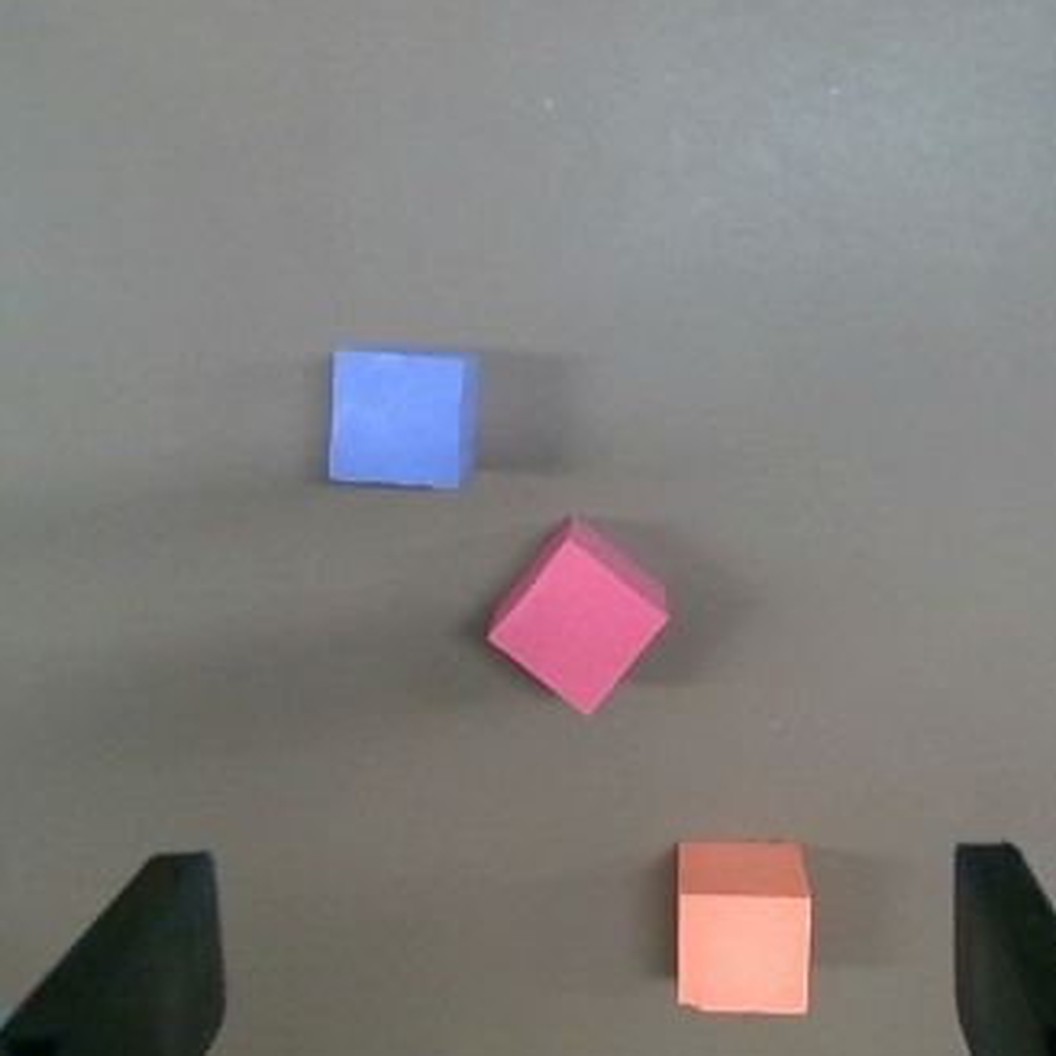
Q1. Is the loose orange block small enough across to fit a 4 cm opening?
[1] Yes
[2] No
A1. 2

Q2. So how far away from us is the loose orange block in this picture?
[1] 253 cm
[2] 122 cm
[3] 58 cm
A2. 3

